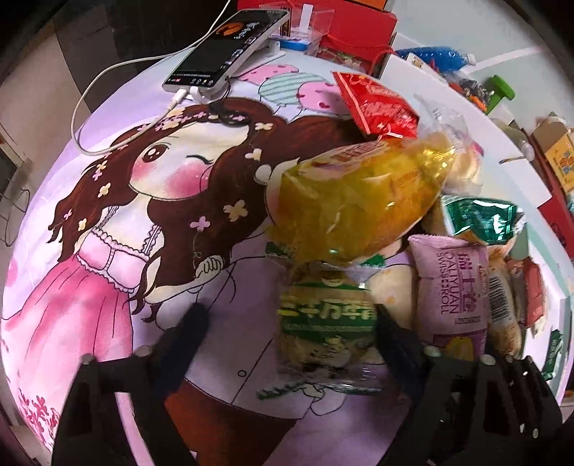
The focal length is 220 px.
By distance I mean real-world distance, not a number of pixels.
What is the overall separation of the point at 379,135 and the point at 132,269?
172mm

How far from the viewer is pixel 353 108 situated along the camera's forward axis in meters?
0.120

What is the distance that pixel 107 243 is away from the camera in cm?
10.7

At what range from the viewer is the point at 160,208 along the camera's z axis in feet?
0.384

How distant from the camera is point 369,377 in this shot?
3.94 inches

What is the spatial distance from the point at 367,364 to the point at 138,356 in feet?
0.366

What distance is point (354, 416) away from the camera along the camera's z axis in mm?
93

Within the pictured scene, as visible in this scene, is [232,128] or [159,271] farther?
[232,128]

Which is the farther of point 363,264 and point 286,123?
point 286,123

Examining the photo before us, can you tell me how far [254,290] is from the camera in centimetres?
11.1

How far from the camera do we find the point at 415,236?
0.354ft

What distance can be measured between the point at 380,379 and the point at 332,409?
32 mm

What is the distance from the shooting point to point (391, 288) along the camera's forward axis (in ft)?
0.379

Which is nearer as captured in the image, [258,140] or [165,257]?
[165,257]

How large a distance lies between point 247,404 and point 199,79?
0.248m

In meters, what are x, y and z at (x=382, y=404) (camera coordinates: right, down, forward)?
(0.057, 0.093, 0.096)

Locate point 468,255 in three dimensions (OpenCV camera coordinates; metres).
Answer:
(0.102, 0.005, 0.091)
